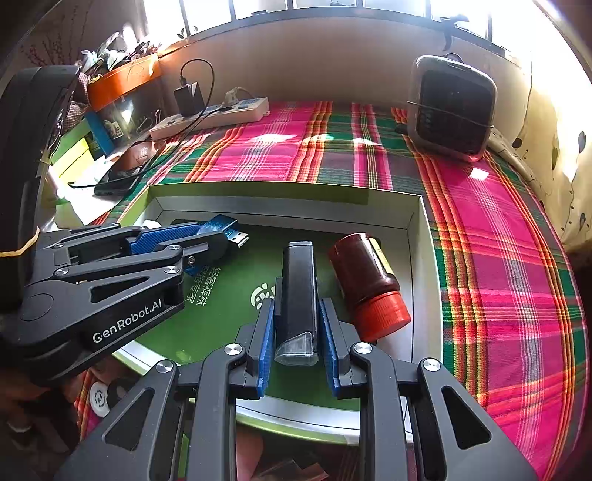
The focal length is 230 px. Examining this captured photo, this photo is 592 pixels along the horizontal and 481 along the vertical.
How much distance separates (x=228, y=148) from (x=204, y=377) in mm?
287

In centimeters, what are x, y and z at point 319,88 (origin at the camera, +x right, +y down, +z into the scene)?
(5.2, -33.7, 39.4)

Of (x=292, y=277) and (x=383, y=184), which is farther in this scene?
(x=383, y=184)

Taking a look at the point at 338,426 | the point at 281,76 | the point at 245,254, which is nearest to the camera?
the point at 338,426

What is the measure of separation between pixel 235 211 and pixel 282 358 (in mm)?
129

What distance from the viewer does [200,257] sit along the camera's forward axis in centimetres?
13.0

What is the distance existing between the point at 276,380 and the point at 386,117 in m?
0.405

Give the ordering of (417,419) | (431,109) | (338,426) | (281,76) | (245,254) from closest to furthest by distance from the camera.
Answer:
1. (417,419)
2. (338,426)
3. (245,254)
4. (431,109)
5. (281,76)

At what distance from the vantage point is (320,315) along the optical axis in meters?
0.105

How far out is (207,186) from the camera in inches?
6.91

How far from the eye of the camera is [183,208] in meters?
0.200

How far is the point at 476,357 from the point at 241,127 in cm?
40.1

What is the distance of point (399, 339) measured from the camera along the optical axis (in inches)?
4.56

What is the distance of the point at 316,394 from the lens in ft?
0.340

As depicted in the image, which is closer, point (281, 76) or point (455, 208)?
point (455, 208)

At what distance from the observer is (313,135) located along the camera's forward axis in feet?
0.925

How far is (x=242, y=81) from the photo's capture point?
0.416 meters

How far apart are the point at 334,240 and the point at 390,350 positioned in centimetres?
8.7

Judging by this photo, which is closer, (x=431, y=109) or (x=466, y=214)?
(x=466, y=214)

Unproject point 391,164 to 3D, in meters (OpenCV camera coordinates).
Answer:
(0.109, -0.095, 0.227)

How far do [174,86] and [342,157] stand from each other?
22.03 inches

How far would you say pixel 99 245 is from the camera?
0.105 meters

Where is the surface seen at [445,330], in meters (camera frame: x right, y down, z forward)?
(0.096, 0.052, 0.115)
